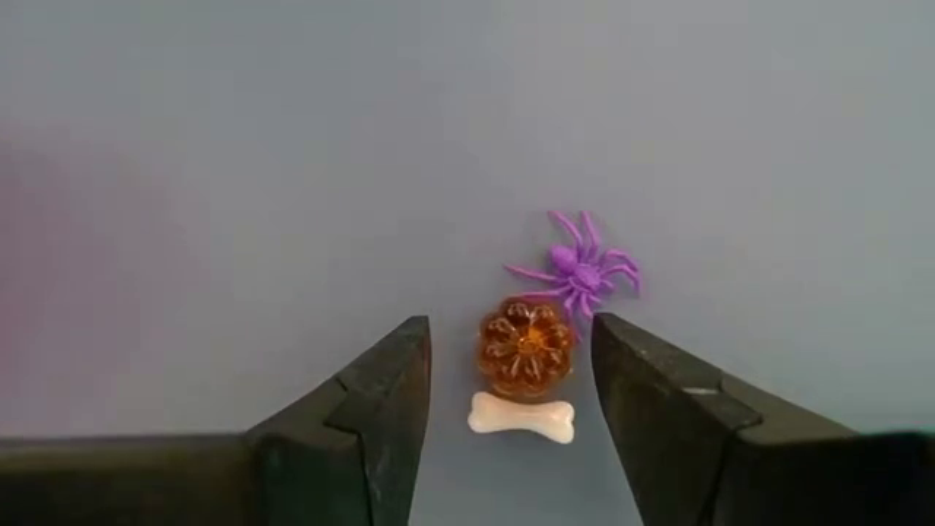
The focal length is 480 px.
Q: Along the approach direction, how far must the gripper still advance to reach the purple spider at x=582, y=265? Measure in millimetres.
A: 15
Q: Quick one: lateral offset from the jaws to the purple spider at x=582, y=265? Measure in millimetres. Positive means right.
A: +18
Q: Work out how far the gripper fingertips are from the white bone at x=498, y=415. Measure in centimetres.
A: 1.7
